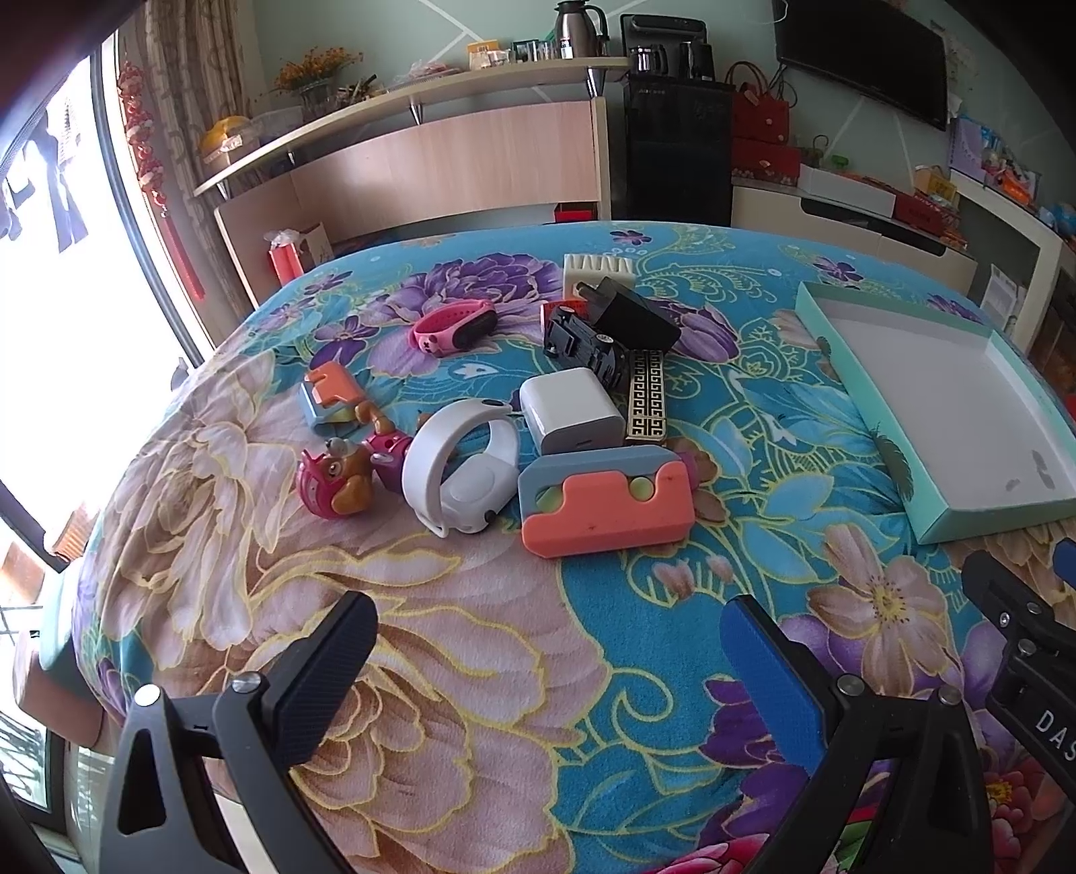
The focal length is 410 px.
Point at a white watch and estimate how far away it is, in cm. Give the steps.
Position in the image: (476, 493)
Endpoints: (457, 529), (463, 400)
Size in pixels = √((463 − 457)² + (529 − 400)²) = 129 px
Actual size ≈ 5.6 cm
Depth = focal length × actual size ÷ size in pixels = 410 × 5.6 ÷ 129 = 17.8 cm
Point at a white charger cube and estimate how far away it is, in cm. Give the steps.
Position in the image: (569, 414)
Endpoints: (526, 421), (613, 403)
Size in pixels = √((613 − 526)² + (421 − 403)²) = 89 px
Actual size ≈ 4.2 cm
Depth = focal length × actual size ÷ size in pixels = 410 × 4.2 ÷ 89 = 19.3 cm
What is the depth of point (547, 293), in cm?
32.9
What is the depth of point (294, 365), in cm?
29.6
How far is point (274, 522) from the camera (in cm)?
19.7
